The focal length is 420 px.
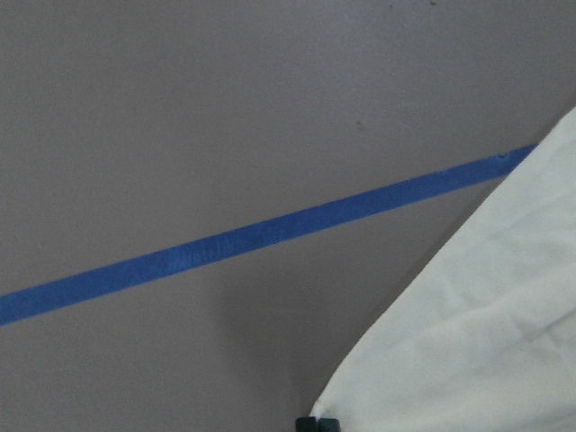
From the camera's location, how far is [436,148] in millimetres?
183

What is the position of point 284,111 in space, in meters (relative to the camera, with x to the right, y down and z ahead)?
(-0.001, -0.045, 0.174)

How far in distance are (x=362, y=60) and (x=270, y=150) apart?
0.059 meters

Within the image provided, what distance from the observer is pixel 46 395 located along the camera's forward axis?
14.5cm

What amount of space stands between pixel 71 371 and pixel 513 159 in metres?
0.200

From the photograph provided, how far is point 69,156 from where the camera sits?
15.7 centimetres

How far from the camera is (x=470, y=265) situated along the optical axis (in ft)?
0.576

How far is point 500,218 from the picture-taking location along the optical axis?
0.181 metres

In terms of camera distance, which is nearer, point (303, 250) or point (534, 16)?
point (303, 250)

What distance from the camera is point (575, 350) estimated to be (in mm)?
177

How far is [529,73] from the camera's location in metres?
0.197

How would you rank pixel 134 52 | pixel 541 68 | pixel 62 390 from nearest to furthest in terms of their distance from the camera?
1. pixel 62 390
2. pixel 134 52
3. pixel 541 68

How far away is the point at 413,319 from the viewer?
16.8 cm

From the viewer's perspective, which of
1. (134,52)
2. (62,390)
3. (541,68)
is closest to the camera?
(62,390)

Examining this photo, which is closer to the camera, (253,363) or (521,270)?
(253,363)

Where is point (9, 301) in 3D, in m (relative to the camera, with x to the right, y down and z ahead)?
(-0.098, 0.029, 0.147)

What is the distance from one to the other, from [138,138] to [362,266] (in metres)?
0.102

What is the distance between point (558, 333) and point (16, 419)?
21.1 centimetres

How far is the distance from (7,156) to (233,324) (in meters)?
0.104

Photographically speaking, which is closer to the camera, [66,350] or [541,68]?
[66,350]

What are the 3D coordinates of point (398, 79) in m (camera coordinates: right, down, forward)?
(0.048, -0.061, 0.185)

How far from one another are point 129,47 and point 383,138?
0.110m

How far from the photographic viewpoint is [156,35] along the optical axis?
6.63 inches
